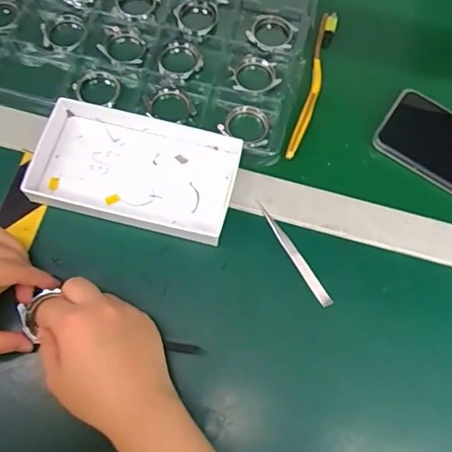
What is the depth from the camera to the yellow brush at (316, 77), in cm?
49.1
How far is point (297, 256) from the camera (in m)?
0.422
